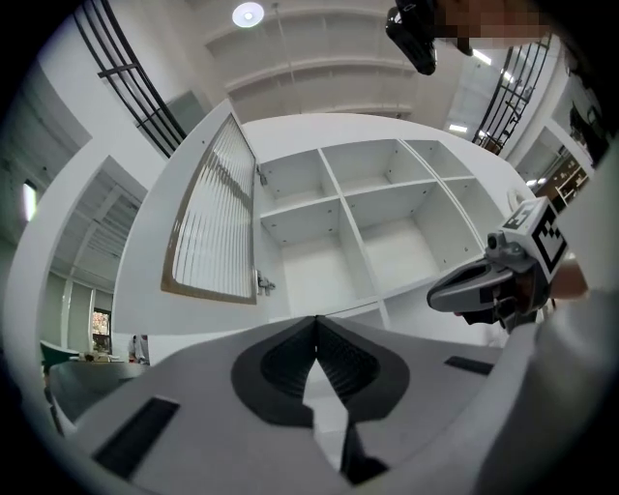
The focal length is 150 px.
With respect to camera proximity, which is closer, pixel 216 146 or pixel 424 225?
pixel 216 146

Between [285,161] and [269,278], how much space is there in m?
0.515

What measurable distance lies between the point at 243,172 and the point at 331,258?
45.8cm

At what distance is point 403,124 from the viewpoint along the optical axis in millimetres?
1094

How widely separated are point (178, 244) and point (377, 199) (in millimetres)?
545

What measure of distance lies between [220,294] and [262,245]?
23.6 centimetres

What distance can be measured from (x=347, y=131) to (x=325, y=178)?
0.853 metres

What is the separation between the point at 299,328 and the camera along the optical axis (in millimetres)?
92

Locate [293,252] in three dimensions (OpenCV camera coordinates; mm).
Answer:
(-86, 30, 646)

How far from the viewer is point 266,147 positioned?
1081 mm

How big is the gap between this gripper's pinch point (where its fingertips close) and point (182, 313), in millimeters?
156

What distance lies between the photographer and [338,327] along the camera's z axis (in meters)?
0.092

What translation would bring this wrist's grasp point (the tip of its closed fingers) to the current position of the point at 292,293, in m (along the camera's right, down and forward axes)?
(-0.090, 0.139, 0.465)

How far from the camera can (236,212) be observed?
12.35 inches

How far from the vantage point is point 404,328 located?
475 millimetres

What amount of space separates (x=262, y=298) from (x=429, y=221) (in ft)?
2.295

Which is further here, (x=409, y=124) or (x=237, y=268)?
(x=409, y=124)

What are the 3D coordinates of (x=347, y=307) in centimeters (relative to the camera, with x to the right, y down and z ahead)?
(7.8, 13.9, 30.9)

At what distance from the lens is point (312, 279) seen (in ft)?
1.934

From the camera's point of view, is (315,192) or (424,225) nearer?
(424,225)

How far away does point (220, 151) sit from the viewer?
27.3 centimetres

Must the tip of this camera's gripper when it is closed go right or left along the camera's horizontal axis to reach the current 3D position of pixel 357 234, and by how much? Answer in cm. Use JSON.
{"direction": "right", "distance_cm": 11.0}

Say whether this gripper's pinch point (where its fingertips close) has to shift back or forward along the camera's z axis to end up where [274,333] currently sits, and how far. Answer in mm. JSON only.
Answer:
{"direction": "back", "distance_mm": 30}

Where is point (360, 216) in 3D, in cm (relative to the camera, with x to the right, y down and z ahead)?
(18.6, -11.8, 55.4)

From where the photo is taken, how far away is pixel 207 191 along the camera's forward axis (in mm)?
220

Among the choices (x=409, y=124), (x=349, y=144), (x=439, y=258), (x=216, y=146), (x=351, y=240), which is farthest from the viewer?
(x=409, y=124)

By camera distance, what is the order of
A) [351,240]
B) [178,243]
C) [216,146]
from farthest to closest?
[351,240]
[216,146]
[178,243]
